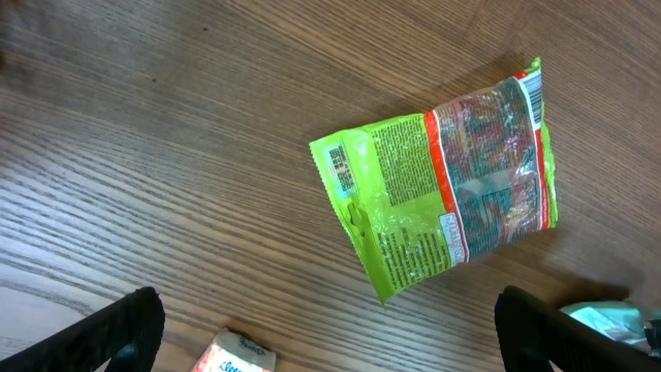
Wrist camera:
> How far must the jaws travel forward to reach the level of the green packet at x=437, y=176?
15.4 centimetres
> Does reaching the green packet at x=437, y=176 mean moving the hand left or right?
right
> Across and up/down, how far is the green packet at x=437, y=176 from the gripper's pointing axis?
7.8 centimetres to the right; 2.9 centimetres down
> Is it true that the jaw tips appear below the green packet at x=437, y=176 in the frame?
yes
